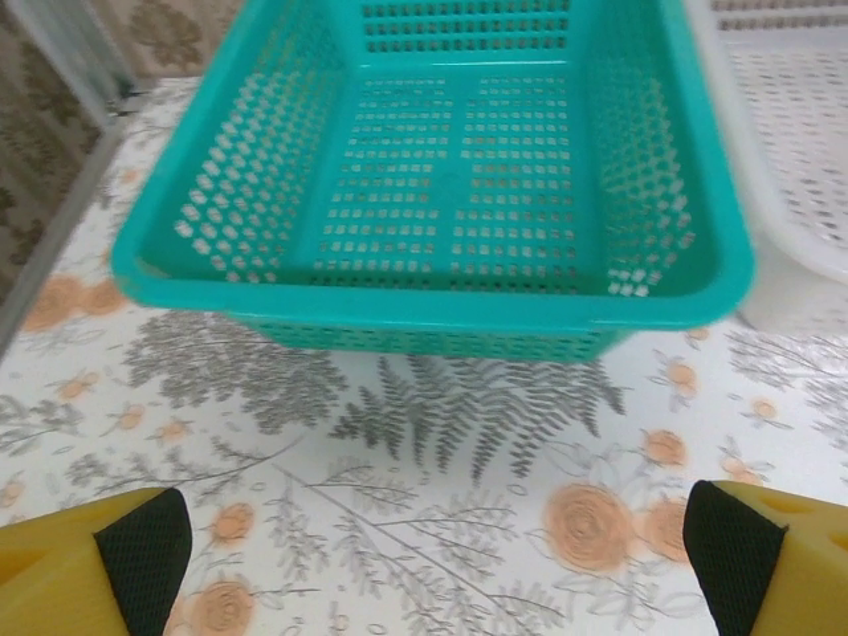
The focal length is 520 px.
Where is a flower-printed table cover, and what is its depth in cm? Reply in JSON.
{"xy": [392, 496], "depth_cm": 25.9}
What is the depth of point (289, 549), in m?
0.250
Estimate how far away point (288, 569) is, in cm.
24.5
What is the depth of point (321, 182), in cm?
37.8
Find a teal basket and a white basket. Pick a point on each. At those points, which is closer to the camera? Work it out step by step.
Teal basket: pixel (469, 178), depth ≈ 36.9 cm
White basket: pixel (773, 53), depth ≈ 41.0 cm
Comparison: 36.9 < 41.0
Answer: teal basket
